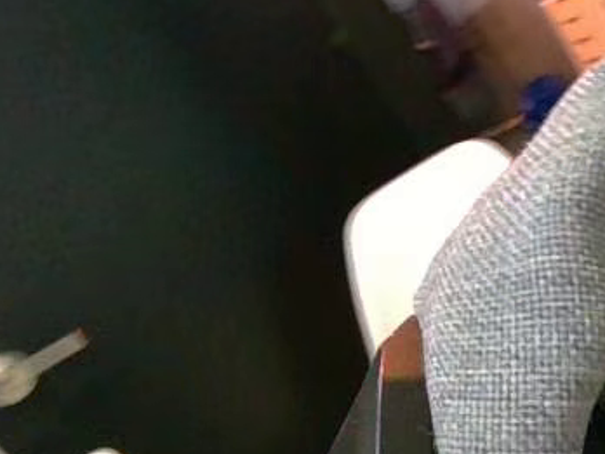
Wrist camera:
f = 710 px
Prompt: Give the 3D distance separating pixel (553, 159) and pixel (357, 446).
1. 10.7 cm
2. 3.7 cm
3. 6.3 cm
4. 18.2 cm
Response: 2

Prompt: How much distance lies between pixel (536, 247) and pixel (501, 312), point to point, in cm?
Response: 0.7 cm

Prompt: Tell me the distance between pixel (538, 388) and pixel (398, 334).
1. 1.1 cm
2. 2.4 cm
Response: 2

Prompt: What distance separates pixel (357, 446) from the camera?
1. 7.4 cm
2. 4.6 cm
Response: 1

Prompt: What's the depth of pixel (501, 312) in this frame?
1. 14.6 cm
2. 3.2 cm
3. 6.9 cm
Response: 3

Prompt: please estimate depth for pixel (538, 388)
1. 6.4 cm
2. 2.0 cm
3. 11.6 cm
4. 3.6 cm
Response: 1

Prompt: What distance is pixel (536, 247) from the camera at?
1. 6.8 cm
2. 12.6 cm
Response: 1

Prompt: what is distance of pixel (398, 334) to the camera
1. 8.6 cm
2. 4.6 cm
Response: 1

